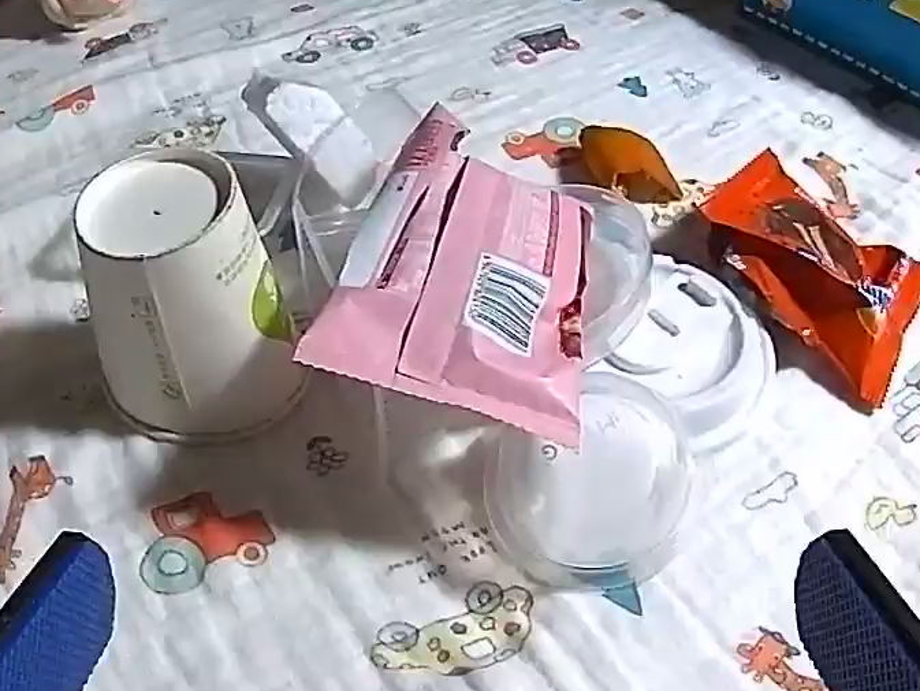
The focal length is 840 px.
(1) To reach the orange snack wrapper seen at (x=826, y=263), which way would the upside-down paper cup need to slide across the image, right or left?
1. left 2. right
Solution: 2
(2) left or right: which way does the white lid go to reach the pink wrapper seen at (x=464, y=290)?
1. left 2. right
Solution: 1
